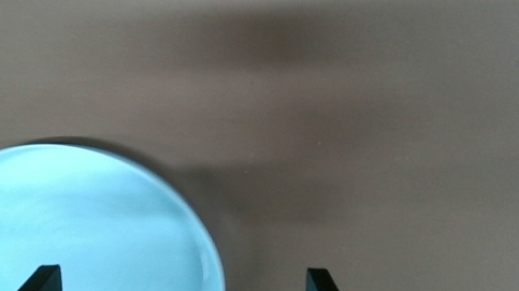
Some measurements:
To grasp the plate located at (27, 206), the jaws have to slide left.
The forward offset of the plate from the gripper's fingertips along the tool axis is 10 cm.
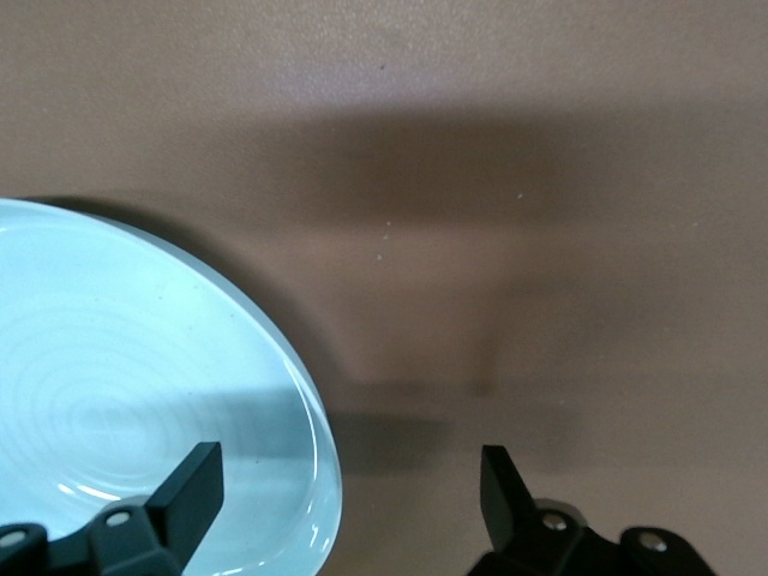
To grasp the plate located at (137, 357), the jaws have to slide left.
